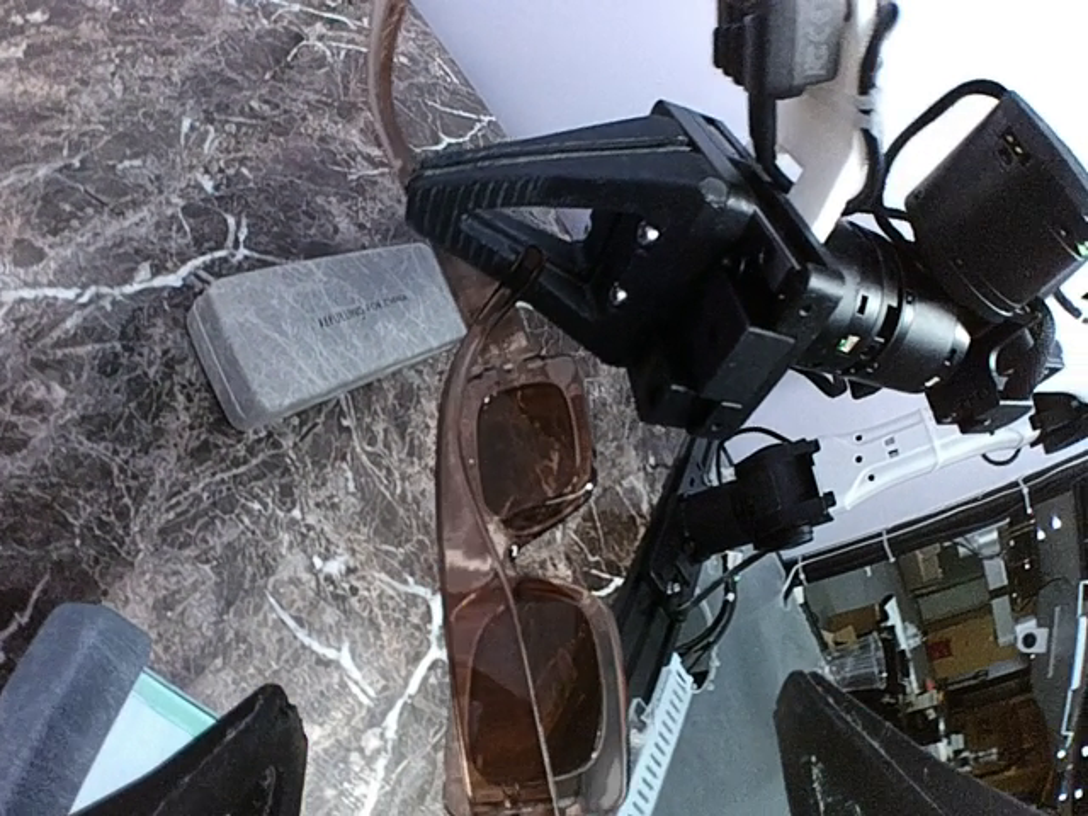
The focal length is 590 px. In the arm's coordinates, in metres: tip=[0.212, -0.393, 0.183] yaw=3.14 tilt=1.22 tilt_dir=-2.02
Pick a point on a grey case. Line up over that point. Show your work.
Grey case: at (293, 335)
Where the gripper would land: (209, 710)
Offset right in the image ≈ -0.012 m, ignoring height (the point only appears right of the landing spot because of the viewpoint)
Offset up in the image ≈ 0.160 m
Image right, in the arm's axes = (cos(yaw), sin(yaw)) = (cos(3.14), sin(3.14)) = (-1.000, 0.002)
Image up, in the arm's axes = (-sin(yaw), cos(yaw)) = (-0.002, -1.000)
Move = offset right × image right + offset up × image up = -0.012 × (-1.000, 0.002) + 0.160 × (-0.002, -1.000) = (0.012, -0.160) m
New position = tip + move = (0.212, -0.393) + (0.012, -0.160) = (0.224, -0.553) m
Length of the move = √(0.012² + (-0.160)²) = 0.160 m
Lined up before the move (within 0.02 m)? 0.160 ≥ 0.02, so no
